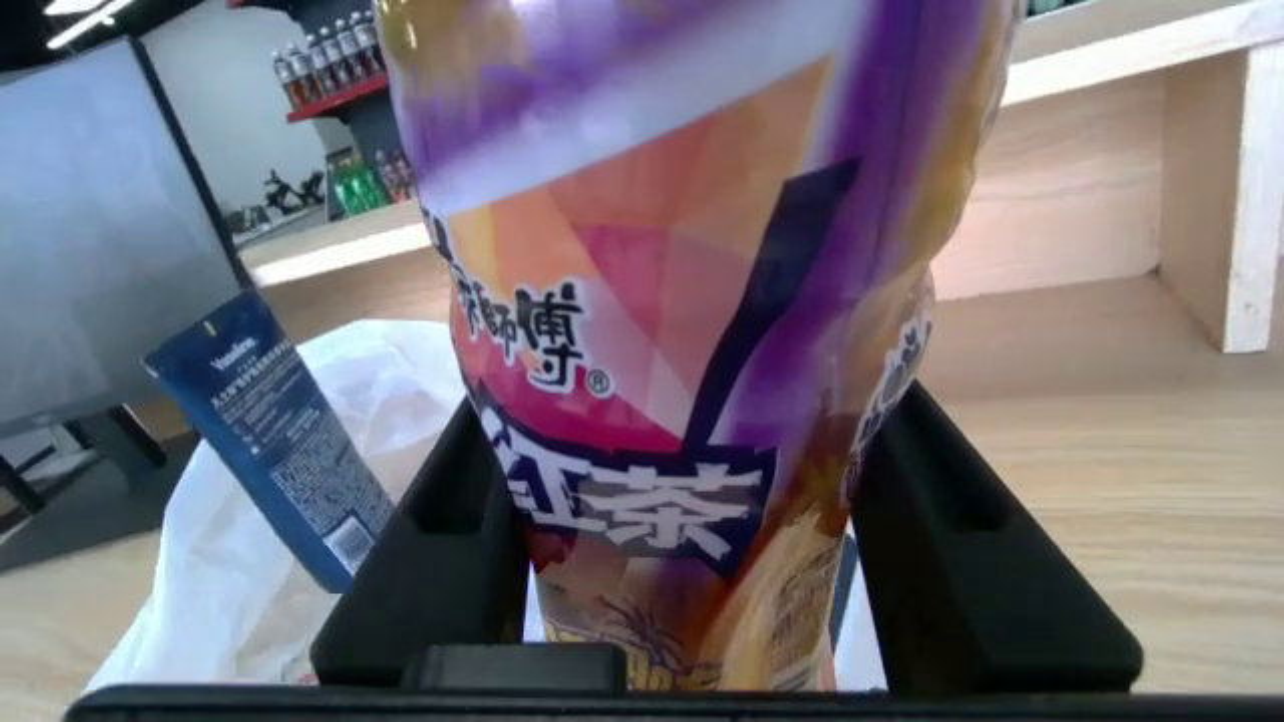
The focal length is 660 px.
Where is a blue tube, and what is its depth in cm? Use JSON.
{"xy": [233, 374], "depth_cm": 34.1}
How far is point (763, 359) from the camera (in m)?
0.066
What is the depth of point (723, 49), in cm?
5.0
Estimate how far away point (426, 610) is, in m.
0.071
